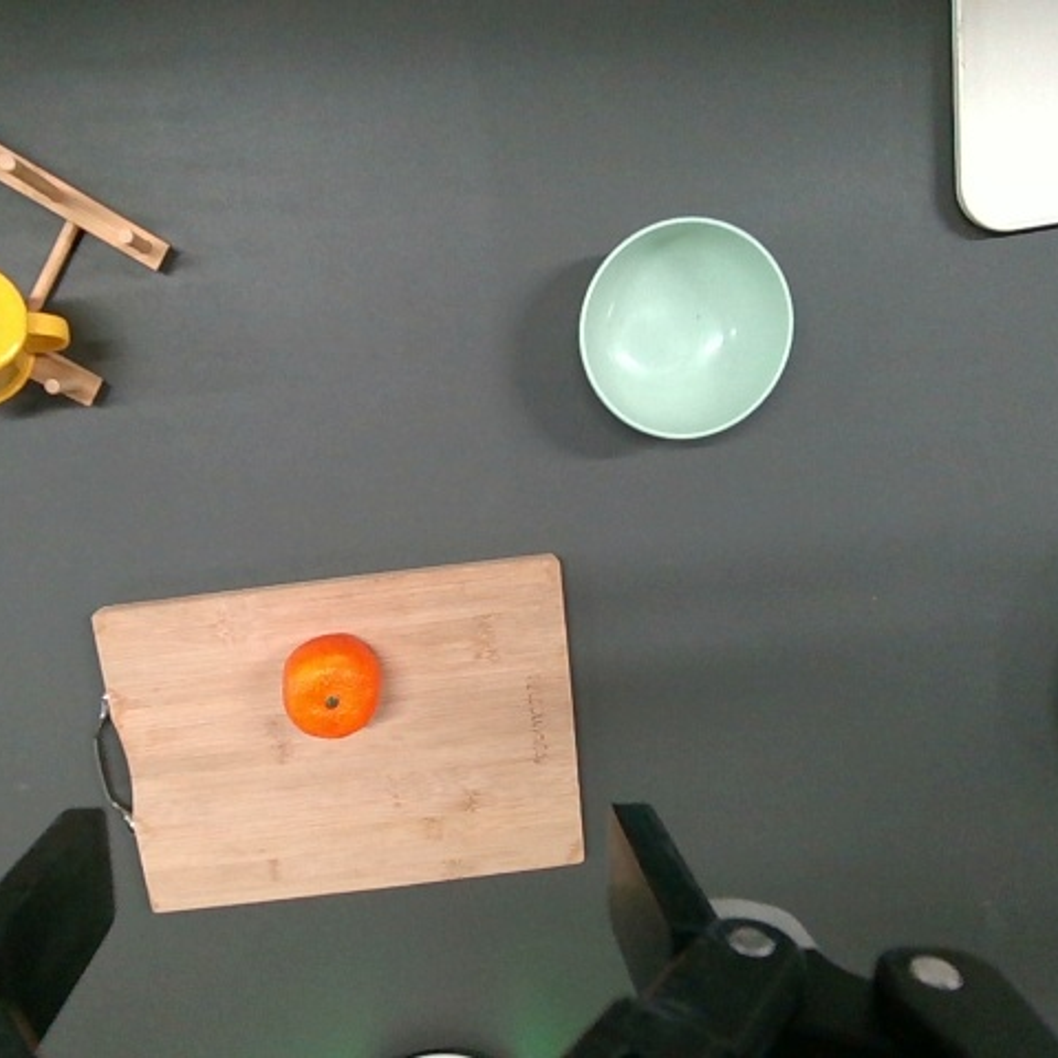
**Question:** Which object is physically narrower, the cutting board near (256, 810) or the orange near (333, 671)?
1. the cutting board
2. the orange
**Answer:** 2

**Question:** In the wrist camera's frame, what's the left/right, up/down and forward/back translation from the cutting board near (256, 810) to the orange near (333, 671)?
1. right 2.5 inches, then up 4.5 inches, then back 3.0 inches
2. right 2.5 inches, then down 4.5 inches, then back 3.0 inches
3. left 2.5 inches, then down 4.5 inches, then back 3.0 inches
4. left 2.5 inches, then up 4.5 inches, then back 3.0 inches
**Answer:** 1

